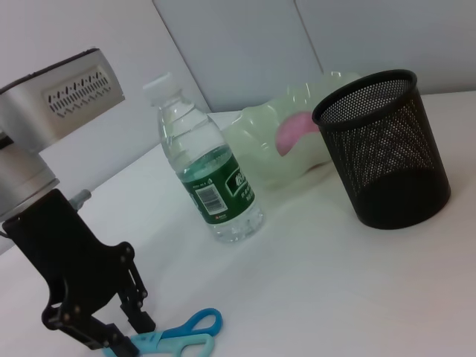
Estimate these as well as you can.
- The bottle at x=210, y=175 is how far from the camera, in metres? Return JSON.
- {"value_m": 0.427}
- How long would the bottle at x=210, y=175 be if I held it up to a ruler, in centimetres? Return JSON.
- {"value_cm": 17.8}
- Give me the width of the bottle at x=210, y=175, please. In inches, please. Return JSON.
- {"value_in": 2.3}
